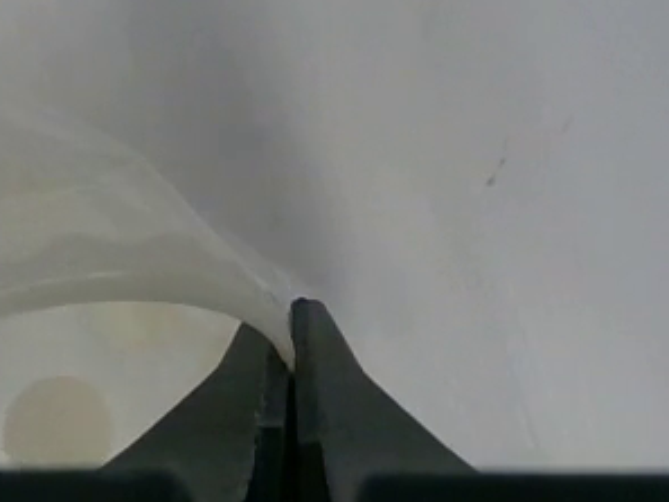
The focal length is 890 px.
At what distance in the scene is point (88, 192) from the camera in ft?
1.243

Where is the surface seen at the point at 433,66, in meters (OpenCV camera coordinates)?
(0.044, -0.084, 0.397)

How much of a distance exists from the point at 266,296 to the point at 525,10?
0.175 m

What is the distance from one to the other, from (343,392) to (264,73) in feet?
1.002

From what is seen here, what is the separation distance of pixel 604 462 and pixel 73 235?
0.253 metres

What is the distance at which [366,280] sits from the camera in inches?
15.43

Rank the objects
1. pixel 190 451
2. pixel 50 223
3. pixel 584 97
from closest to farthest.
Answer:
1. pixel 190 451
2. pixel 50 223
3. pixel 584 97

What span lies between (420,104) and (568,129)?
6.9 centimetres

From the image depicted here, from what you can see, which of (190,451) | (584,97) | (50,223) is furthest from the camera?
(584,97)

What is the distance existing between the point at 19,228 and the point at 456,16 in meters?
0.214

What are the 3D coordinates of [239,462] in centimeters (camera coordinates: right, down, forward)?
(-0.9, 1.9, 8.2)

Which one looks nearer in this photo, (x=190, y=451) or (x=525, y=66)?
(x=190, y=451)

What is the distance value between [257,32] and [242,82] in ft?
0.078

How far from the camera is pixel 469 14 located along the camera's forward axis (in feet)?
1.309

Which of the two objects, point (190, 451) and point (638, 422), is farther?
point (638, 422)

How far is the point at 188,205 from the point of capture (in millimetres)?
386

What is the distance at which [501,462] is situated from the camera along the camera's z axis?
39.5cm

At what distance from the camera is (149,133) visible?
0.386 m

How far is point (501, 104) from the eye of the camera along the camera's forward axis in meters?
0.399

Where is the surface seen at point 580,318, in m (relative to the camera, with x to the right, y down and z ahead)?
(0.109, 0.030, 0.399)

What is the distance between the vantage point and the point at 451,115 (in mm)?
397

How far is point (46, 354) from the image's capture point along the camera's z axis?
37.0cm
